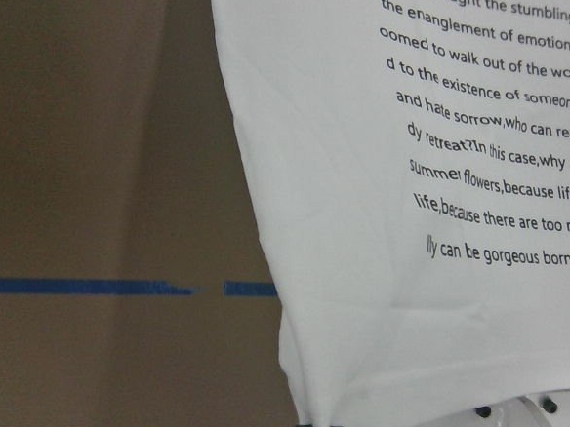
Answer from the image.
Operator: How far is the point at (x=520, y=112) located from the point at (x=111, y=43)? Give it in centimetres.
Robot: About 25.0 centimetres.
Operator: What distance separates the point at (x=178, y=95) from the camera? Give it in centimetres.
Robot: Approximately 29.1 centimetres.
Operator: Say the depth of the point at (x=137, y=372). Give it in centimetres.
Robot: The depth is 30.3 centimetres.
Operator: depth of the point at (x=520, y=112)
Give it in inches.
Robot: It's 10.4 inches away.
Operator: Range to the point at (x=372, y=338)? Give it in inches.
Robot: Estimated at 8.3 inches.
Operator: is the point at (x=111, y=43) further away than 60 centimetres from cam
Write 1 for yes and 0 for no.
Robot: 0
